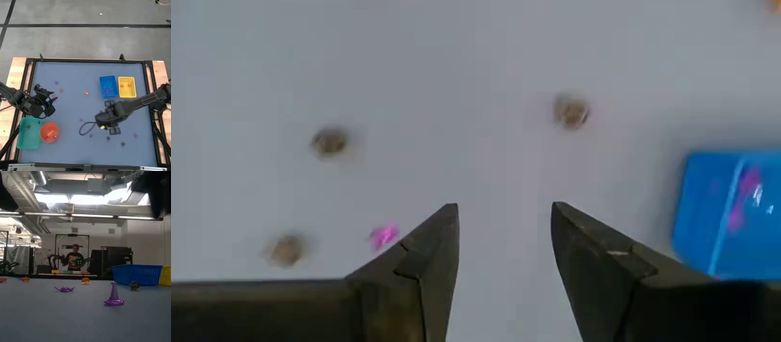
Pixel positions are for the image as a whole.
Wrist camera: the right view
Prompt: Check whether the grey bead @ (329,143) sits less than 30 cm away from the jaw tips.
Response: yep

